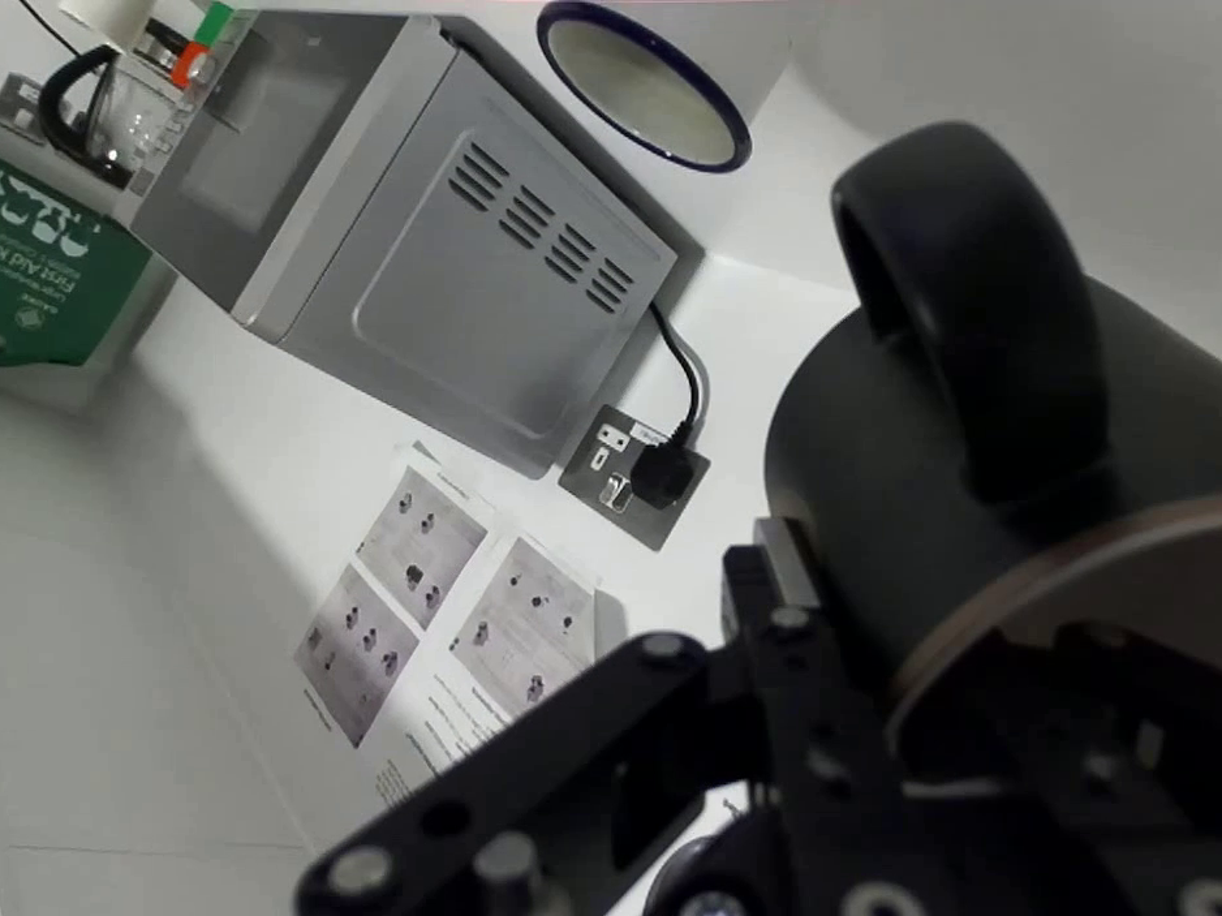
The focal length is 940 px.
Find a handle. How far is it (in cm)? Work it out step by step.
Location: (968, 278)
Edges: (897, 139), (1066, 477)
Apparent size = √((1066 − 897)² + (477 − 139)²) = 378 px
Actual size ≈ 5.1 cm
Depth = focal length × actual size ÷ apparent size = 940 × 5.1 ÷ 378 = 12.7 cm
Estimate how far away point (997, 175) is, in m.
0.121
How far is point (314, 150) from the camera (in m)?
0.588
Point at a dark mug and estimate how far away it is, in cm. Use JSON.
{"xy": [1037, 473], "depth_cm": 12.4}
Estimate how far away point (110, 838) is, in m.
0.628
